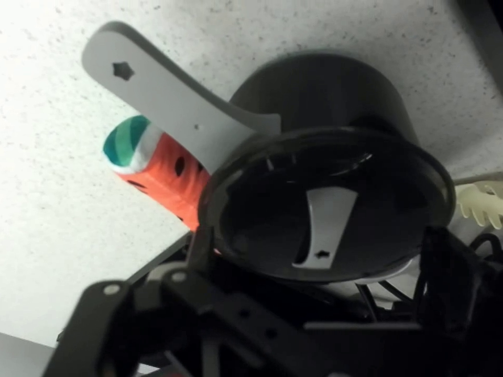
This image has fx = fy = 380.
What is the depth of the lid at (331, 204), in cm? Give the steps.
True span: about 10.9 cm
Opposite edges: (200, 204), (455, 204)
Apparent span = 455 - 200 = 255 px
Distance from the camera = focal length * true span / apparent span = 380 * 10.9 / 255 = 16.2 cm
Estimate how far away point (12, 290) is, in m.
0.47
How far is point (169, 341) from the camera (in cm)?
11.7
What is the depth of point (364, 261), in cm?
19.1
